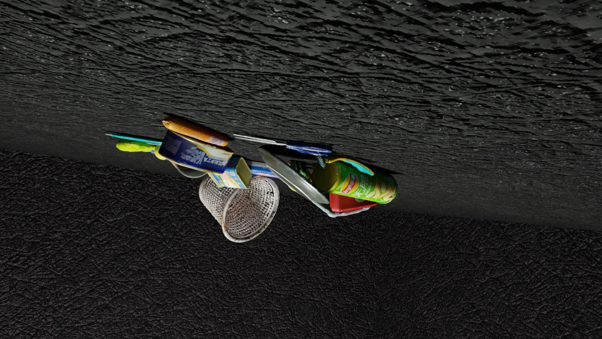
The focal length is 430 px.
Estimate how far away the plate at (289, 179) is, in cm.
86.5
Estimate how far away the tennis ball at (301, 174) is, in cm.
111.6
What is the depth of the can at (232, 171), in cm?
111.1
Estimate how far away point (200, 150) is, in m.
0.744
